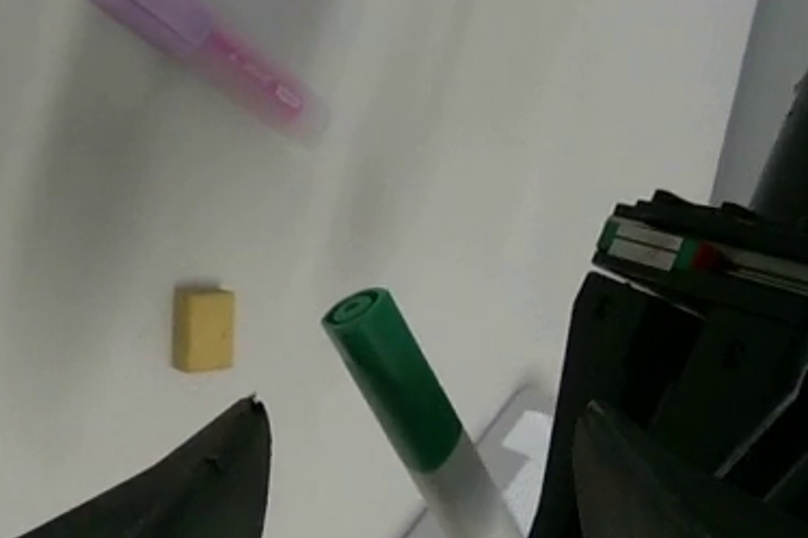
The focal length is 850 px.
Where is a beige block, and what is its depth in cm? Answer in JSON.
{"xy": [202, 312], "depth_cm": 33.8}
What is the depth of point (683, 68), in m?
0.626
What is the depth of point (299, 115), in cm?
36.9
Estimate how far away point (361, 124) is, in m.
0.400
